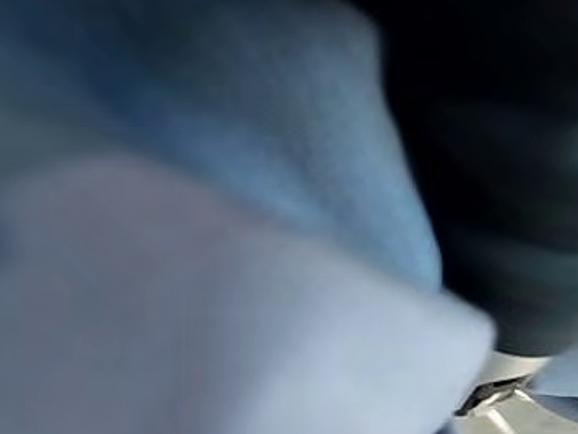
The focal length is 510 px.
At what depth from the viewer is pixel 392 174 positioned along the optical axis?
68mm

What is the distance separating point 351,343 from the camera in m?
0.061

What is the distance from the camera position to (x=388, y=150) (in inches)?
2.70

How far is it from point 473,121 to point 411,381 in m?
0.036

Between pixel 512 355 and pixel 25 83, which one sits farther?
pixel 512 355

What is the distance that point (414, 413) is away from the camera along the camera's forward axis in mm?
67

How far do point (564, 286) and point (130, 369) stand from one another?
6.7cm

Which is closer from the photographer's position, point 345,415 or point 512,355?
point 345,415

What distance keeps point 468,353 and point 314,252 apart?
0.101 ft

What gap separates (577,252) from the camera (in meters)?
0.074

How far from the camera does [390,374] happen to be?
64mm

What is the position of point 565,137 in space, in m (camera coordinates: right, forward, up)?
(0.035, 0.062, 0.010)

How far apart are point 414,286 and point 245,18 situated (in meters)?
0.038

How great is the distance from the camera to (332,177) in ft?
0.214

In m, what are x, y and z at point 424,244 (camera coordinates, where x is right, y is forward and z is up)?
(0.019, 0.071, -0.004)

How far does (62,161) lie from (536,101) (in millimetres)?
53

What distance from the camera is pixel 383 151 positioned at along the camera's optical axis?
0.223ft

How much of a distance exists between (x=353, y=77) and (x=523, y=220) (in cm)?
3.2

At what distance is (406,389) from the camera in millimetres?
65

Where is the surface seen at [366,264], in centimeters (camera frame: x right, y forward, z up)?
(1.0, 6.3, -0.6)
